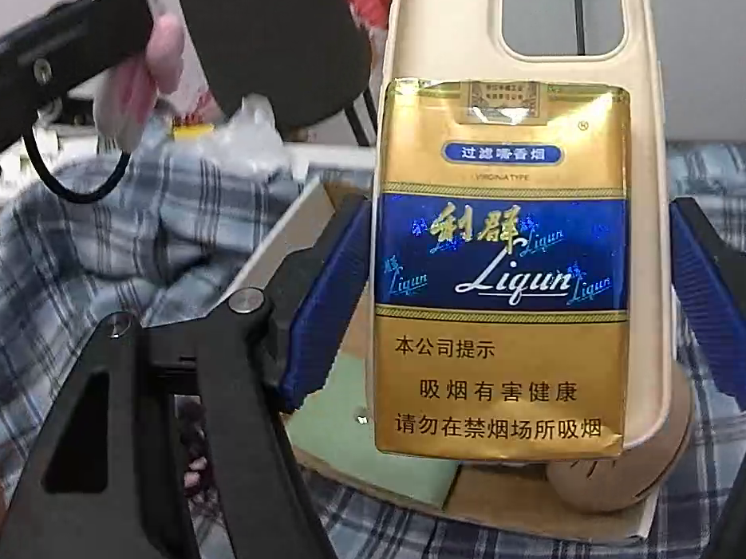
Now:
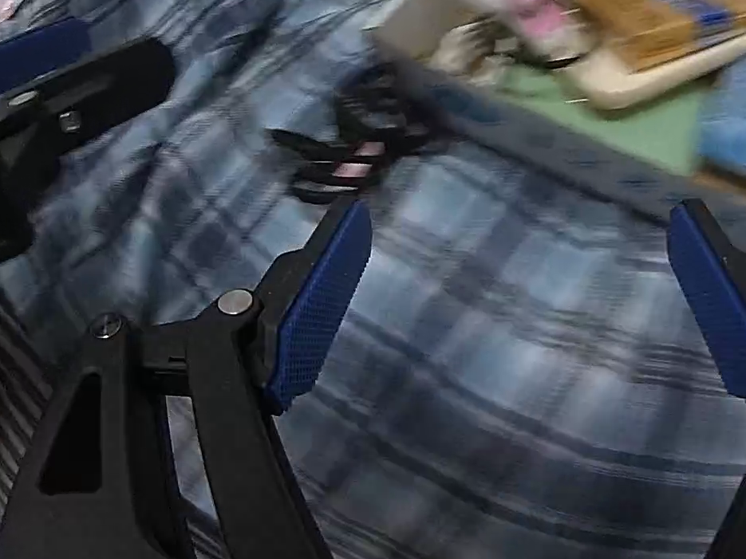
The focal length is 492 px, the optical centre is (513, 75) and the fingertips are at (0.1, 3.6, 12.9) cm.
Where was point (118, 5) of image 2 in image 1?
[21, 327]
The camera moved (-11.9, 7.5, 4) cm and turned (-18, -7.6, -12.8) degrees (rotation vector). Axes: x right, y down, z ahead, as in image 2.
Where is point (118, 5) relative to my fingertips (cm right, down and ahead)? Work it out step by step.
In image 1: (21, 327)
Lens distortion: too large to triangulate
Depth by eye: about 21.9 cm
Right of the camera: about -23.4 cm
Down from the camera: about -4.2 cm
Offset = (right, down, depth) - fingertips = (-23.4, -4.2, 21.9) - (0.1, 3.6, 12.9) = (-23.5, -7.8, 9.0) cm
If I closed now, would that point be between the fingertips? no
